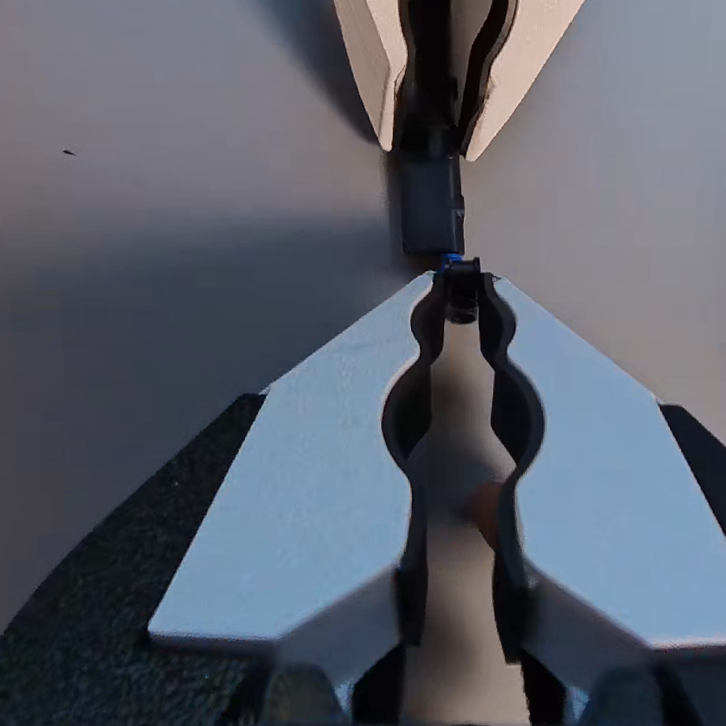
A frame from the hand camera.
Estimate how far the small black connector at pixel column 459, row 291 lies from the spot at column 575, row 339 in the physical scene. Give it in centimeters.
4.4 cm
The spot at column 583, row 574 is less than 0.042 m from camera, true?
no
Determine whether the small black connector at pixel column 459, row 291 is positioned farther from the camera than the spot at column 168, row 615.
yes
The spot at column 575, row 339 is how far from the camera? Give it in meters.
0.104 m
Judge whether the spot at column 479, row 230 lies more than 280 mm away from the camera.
no
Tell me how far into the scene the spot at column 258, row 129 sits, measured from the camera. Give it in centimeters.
16.5 cm
